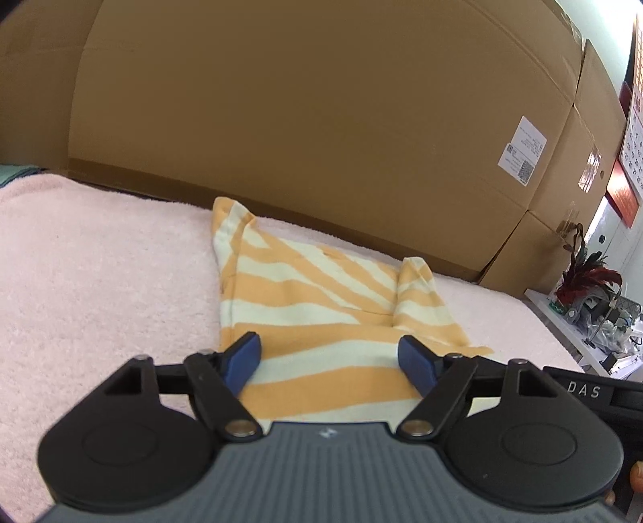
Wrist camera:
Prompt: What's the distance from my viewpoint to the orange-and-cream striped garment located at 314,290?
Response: about 22.6 cm

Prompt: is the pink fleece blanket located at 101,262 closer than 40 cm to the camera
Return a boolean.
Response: true

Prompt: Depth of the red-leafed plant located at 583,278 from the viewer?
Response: about 45.7 cm

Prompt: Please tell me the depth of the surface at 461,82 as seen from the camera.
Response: about 29.3 cm

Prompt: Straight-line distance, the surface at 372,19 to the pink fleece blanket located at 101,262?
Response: about 35.0 cm

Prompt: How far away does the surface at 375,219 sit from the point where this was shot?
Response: about 38.9 cm

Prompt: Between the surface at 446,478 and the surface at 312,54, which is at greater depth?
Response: the surface at 312,54

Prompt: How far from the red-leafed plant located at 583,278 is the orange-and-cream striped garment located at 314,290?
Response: about 58.4 cm

